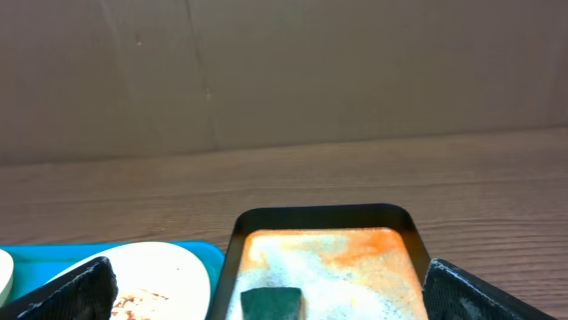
Question: Depth of pixel x=112, y=66 from the viewer? Reply in plain English.
Answer: In this image, the depth of pixel x=112, y=66 is roughly 57.7 centimeters.

Question: Estimate the camera's range to pixel x=235, y=283. Reply in plain English.
Answer: From the viewpoint of this photo, pixel x=235, y=283 is 31.6 centimeters away.

Question: Please determine how far apart pixel x=235, y=283 and pixel x=340, y=166 are. Reply in plain English.
Answer: Between pixel x=235, y=283 and pixel x=340, y=166, the distance is 29.4 centimeters.

